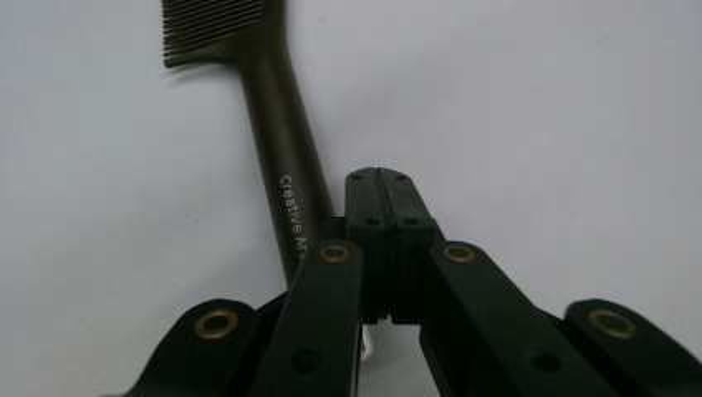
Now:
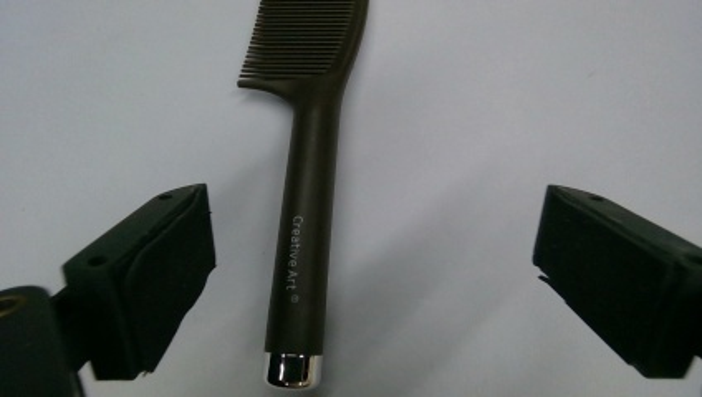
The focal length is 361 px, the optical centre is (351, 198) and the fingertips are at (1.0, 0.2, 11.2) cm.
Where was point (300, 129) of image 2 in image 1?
[253, 86]
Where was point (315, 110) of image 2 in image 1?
[263, 59]
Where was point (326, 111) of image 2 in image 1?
[276, 58]
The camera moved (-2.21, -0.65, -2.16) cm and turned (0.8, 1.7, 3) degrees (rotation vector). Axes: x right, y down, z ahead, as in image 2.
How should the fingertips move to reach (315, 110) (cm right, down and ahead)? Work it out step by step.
Same point in image 1: (263, 59)
Lens distortion: small
With the camera's turn undone = (263, 59) rotated by (-0.8, -1.7, -3) degrees = (245, 69)
Parallax in x = 245 - 315 = -70 px
Pixels from centre = 245 - 351 = -106 px
Depth = (focal length * move right - pixels from centre * move ahead) / parallax = (361 * (-2.21) - (-106) * (-2.16)) / (-70) = (-797.81 - 228.96) / (-70) = -1026.77 / (-70) = 14.7 cm
Right of the camera = (x - centre x) * depth / focal length = (315 - 351) * 14.7 / 361 = -1.5 cm
Down from the camera = (y - centre y) * depth / focal length = (110 - 198) * 14.7 / 361 = -3.6 cm
Offset = (right, down, depth) - fingertips = (-1.5, -3.6, 14.7) - (1.0, 0.2, 11.2) = (-2.5, -3.8, 3.5) cm
Between the fingers? no
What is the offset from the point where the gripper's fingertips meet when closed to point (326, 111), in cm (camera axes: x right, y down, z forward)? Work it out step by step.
Same point in image 1: (276, 58)
Lens distortion: small
With the camera's turn undone = (276, 58) rotated by (-0.8, -1.7, -3) degrees = (258, 67)
Parallax in x = 258 - 326 = -68 px
Pixels from centre = 258 - 351 = -93 px
Depth = (focal length * move right - pixels from centre * move ahead) / parallax = (361 * (-2.21) - (-93) * (-2.16)) / (-68) = (-797.81 - 200.88) / (-68) = -998.69 / (-68) = 14.7 cm
Right of the camera = (x - centre x) * depth / focal length = (326 - 351) * 14.7 / 361 = -1.0 cm
Down from the camera = (y - centre y) * depth / focal length = (111 - 198) * 14.7 / 361 = -3.5 cm
Offset = (right, down, depth) - fingertips = (-1.0, -3.5, 14.7) - (1.0, 0.2, 11.2) = (-2.0, -3.7, 3.5) cm
Between the fingers? no
